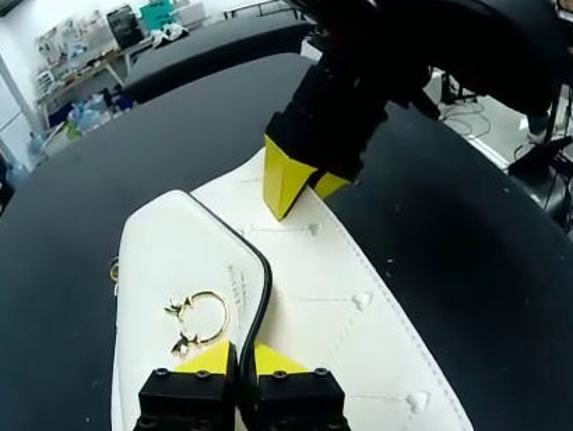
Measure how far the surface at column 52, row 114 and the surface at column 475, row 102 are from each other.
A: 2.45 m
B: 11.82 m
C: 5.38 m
C
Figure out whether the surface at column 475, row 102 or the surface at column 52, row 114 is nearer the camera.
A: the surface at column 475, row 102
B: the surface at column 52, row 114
A
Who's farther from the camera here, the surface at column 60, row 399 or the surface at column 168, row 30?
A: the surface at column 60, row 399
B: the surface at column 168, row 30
B
